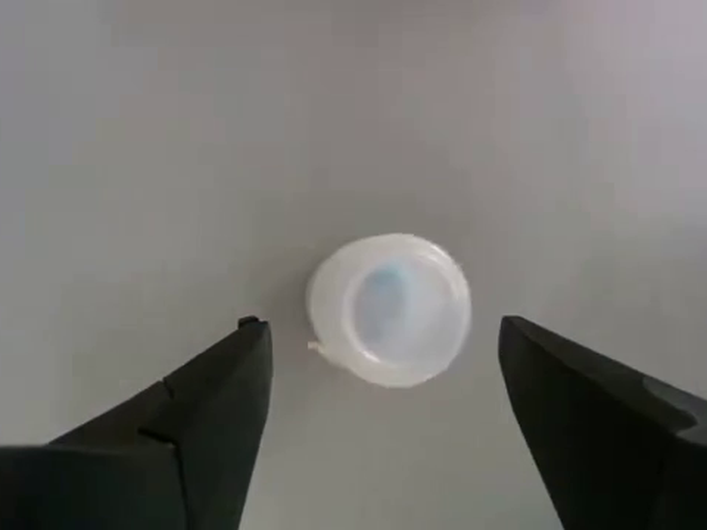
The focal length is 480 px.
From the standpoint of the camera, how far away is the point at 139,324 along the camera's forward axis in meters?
0.149

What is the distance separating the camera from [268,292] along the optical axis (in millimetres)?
155

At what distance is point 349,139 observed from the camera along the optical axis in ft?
0.527

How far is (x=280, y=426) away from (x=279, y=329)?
31 mm

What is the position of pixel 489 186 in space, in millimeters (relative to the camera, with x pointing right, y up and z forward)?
(47, 27, 167)

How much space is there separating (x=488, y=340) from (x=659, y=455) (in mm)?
102

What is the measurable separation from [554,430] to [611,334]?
0.102 metres

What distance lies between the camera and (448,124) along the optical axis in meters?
0.166

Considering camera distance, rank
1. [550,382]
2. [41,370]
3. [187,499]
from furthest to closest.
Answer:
[41,370]
[550,382]
[187,499]

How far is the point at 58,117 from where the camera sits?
148mm

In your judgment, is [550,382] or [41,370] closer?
[550,382]

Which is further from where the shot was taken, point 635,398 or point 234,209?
point 234,209

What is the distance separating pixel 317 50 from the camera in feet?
0.526

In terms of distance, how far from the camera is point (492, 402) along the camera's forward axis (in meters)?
0.165

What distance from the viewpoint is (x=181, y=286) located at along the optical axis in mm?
151

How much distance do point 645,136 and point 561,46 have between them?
4.5 cm

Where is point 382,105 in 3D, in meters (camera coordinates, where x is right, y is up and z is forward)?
(0.010, 0.054, 0.163)

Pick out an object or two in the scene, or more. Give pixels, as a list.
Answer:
- white cap (389, 312)
